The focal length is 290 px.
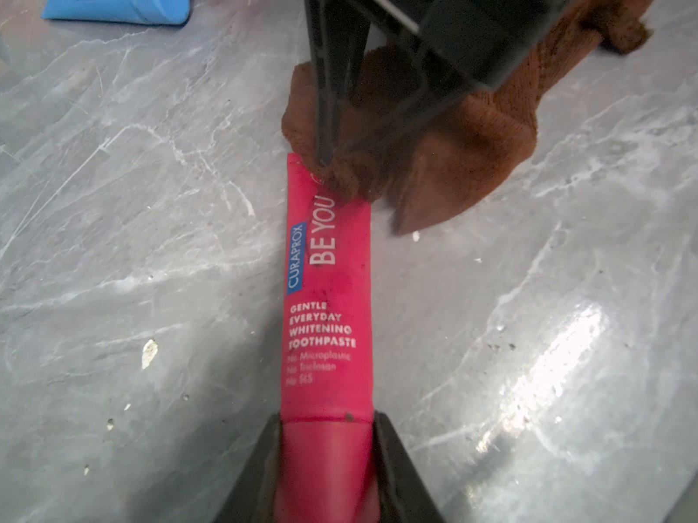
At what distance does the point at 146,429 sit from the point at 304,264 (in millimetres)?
113

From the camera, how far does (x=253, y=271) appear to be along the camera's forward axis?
0.150 meters

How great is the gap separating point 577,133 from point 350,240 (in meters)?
0.120

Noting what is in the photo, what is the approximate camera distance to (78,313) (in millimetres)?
159

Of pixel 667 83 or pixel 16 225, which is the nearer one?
pixel 667 83

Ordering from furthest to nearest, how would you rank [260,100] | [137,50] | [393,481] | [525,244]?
[137,50]
[260,100]
[525,244]
[393,481]

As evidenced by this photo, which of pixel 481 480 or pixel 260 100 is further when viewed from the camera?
pixel 260 100

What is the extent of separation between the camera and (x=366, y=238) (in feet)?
0.424

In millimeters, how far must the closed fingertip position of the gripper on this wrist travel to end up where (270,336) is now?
59

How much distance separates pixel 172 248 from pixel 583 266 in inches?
7.94

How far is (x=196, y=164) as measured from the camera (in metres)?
0.173

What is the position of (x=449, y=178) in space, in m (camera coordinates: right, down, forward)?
(0.045, -0.035, 0.133)

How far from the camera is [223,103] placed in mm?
182

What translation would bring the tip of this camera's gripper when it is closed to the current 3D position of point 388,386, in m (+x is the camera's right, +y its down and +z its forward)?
(0.021, 0.000, 0.032)

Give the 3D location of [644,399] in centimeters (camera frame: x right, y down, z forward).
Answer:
(11.0, 4.8, 11.3)

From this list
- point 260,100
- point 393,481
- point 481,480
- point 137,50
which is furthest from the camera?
point 137,50

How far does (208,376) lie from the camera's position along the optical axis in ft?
0.457

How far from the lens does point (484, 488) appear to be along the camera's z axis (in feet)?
0.370

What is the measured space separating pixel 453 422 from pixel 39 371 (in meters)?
0.217

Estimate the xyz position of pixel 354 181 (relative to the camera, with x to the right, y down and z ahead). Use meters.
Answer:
(0.002, -0.033, 0.131)

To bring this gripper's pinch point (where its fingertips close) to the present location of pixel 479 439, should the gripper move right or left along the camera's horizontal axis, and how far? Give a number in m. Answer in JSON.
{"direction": "right", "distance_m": 0.056}

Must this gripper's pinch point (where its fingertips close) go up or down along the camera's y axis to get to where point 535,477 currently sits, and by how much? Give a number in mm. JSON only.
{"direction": "down", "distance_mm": 25}

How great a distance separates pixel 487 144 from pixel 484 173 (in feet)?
0.036

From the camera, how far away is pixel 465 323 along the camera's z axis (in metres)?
0.129

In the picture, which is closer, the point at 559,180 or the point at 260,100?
the point at 559,180

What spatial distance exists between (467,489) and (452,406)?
0.027 meters

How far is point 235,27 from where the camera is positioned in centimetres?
19.8
